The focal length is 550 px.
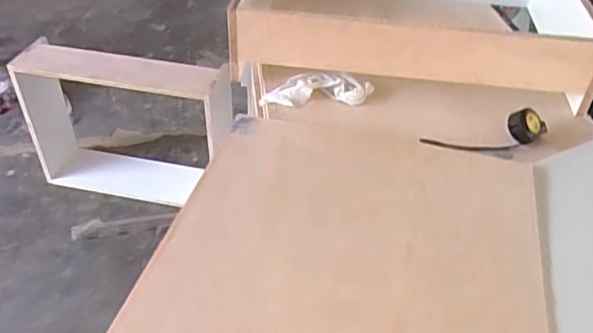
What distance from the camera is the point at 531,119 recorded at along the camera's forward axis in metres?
0.91

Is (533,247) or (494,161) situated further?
(494,161)

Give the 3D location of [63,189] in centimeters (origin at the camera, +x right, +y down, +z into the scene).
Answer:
(-83.6, 8.1, 198.3)

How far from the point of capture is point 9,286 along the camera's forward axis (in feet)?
5.39

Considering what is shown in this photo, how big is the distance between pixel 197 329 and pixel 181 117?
1766mm

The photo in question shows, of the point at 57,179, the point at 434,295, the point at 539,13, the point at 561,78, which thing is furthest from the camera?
the point at 57,179

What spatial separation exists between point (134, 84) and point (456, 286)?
126.5cm

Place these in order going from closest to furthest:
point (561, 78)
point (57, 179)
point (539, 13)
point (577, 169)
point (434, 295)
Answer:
point (434, 295)
point (577, 169)
point (561, 78)
point (539, 13)
point (57, 179)

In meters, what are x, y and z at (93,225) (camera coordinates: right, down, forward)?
(-0.676, 0.196, 1.840)

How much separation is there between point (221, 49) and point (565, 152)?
79.26 inches

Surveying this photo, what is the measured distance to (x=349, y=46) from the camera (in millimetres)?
996

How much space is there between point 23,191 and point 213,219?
4.792 feet

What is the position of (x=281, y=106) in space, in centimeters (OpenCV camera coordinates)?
(-2.7, -11.1, 102.0)

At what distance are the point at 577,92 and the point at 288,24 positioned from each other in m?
0.52

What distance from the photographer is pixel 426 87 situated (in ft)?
3.32

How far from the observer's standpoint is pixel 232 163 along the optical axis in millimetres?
876

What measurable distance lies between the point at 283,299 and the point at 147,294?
173 mm

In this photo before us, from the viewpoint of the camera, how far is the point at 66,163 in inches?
81.85

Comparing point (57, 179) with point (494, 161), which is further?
point (57, 179)

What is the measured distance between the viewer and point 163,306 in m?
0.67

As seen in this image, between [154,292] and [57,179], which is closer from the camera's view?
[154,292]

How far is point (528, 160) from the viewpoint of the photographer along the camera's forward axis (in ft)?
2.94

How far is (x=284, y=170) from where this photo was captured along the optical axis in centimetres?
84.6
